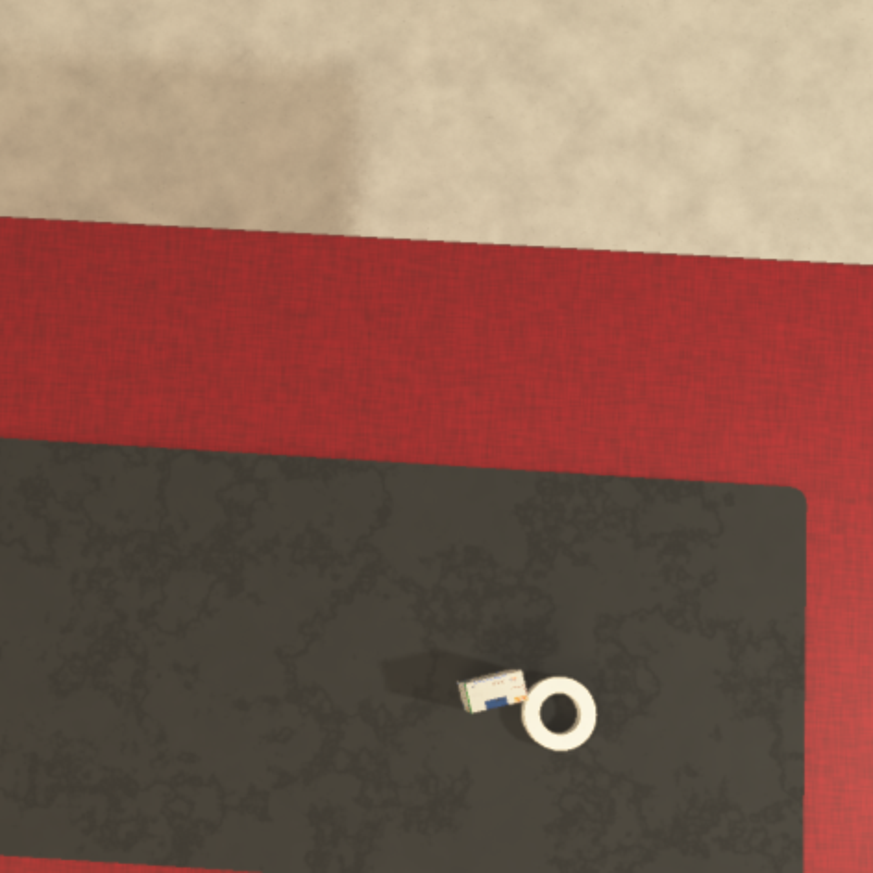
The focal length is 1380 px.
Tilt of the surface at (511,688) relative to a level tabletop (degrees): 0°
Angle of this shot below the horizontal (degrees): 80°
